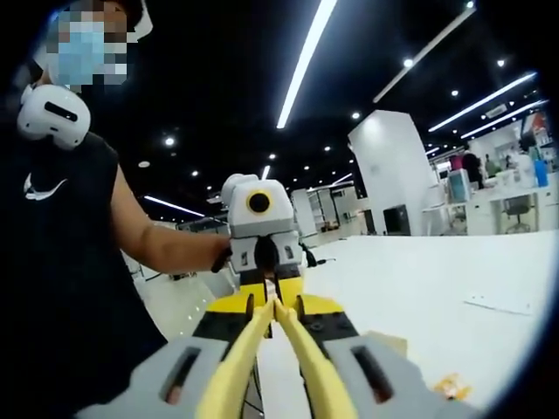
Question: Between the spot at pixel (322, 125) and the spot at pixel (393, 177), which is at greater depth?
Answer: Probably the spot at pixel (322, 125).

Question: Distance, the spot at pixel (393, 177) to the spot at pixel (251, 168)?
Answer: Roughly 325 cm.

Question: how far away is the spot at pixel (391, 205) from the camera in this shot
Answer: That's 270 cm.

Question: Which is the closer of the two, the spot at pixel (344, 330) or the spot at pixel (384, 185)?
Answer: The spot at pixel (344, 330) sits closer.

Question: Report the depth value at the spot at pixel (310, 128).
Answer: Its depth is about 316 cm.

